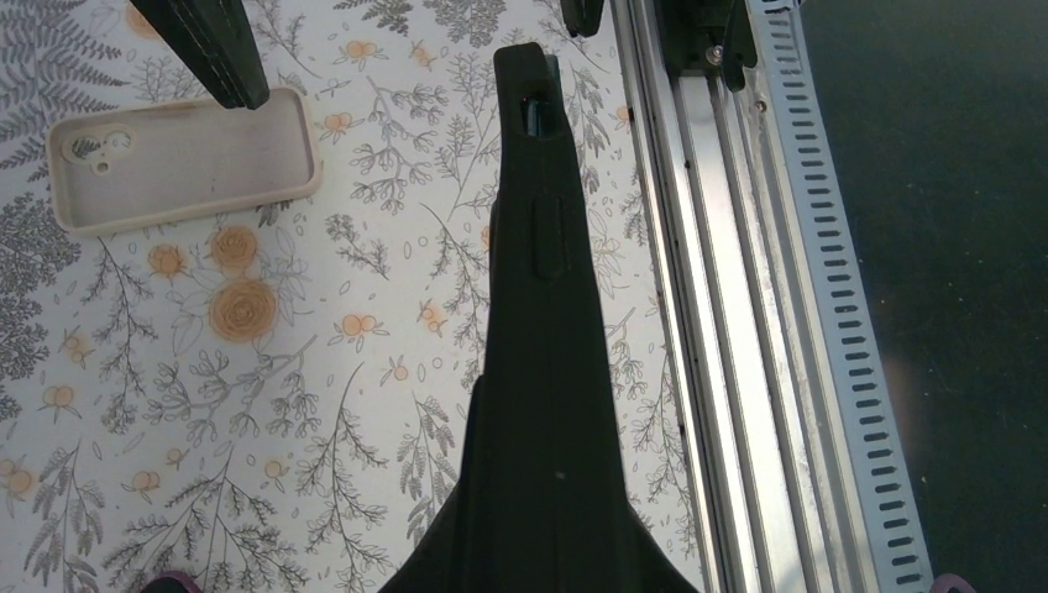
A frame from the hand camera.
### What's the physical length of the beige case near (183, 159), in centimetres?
15.5 centimetres end to end.

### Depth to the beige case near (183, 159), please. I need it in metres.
Around 0.335 metres.

